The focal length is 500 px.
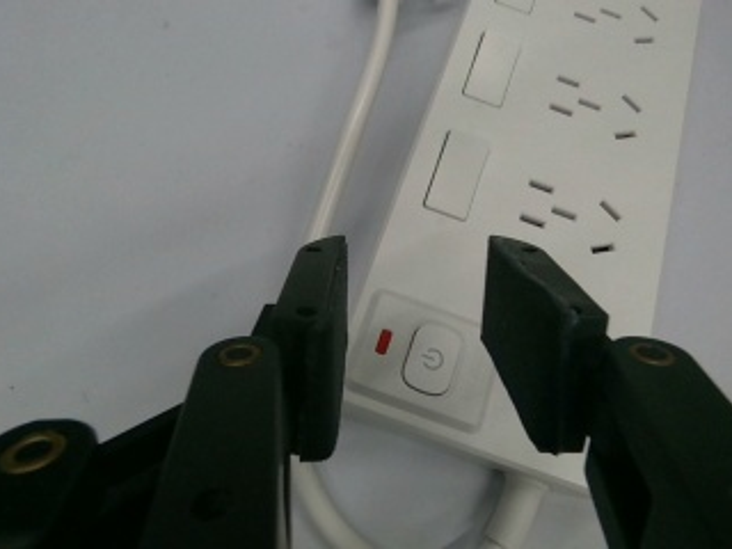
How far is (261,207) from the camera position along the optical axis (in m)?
0.173

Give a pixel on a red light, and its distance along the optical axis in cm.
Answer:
(383,341), 13.3 cm

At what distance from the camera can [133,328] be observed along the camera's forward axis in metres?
0.156

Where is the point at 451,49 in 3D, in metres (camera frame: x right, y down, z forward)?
(0.030, -0.077, 0.169)

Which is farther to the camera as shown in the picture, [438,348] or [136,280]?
[136,280]

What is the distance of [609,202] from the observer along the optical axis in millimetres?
153

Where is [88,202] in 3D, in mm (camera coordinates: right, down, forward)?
(-93, -24, 168)

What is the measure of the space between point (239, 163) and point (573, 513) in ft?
0.519

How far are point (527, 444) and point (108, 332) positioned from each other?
0.128 meters

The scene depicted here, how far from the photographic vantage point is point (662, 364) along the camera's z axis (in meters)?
0.069

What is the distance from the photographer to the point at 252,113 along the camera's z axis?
0.184 m

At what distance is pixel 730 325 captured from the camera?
6.64 inches

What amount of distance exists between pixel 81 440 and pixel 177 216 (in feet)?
0.394

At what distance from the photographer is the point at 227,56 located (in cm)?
19.2

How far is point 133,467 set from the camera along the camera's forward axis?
0.214ft

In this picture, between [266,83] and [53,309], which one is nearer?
[53,309]

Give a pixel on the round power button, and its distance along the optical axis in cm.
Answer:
[431,357], 13.3 cm

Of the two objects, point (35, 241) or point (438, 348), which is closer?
point (438, 348)

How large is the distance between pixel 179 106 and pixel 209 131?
0.015 meters
